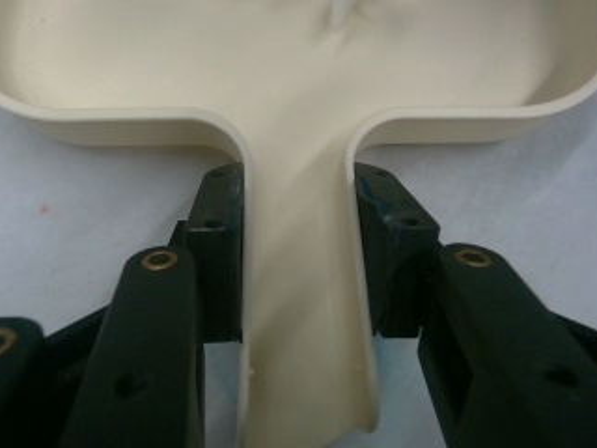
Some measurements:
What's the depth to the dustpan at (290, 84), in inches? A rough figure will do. about 4 inches
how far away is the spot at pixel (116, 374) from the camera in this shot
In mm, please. about 49 millimetres
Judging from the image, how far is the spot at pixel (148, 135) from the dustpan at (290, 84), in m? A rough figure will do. about 0.04 metres
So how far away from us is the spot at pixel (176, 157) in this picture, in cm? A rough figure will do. about 11 centimetres
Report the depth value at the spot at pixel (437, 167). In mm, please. about 123 millimetres
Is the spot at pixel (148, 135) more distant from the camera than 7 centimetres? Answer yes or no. yes
